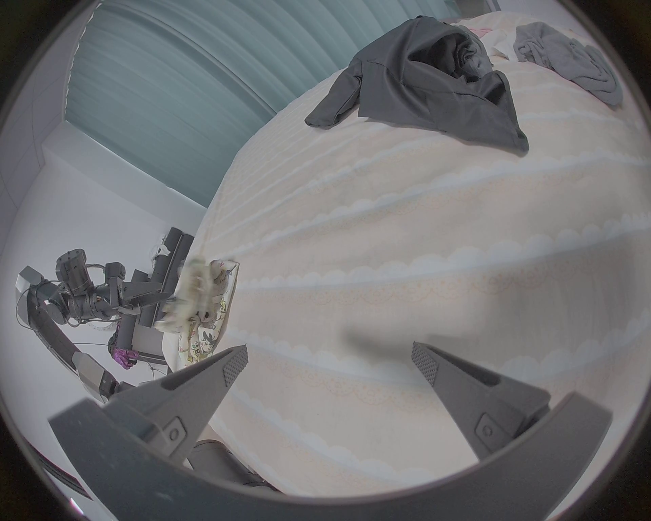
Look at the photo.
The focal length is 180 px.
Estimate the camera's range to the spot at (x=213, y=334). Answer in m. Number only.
0.258
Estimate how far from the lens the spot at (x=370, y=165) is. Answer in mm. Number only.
203
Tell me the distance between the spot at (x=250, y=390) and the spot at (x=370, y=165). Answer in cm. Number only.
32.2
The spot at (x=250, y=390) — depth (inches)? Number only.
7.0
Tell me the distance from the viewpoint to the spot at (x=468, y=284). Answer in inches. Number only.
3.9
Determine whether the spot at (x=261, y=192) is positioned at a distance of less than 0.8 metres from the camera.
Yes.
